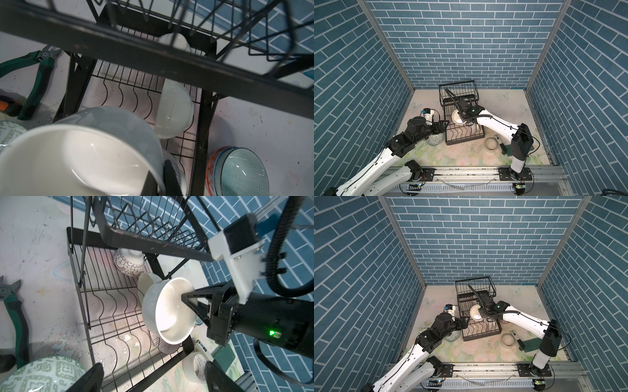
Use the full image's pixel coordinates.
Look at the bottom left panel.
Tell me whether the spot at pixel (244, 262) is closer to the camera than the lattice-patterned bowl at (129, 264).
yes

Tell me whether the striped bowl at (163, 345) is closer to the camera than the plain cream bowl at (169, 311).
no

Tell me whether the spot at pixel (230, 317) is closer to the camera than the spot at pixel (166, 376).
yes

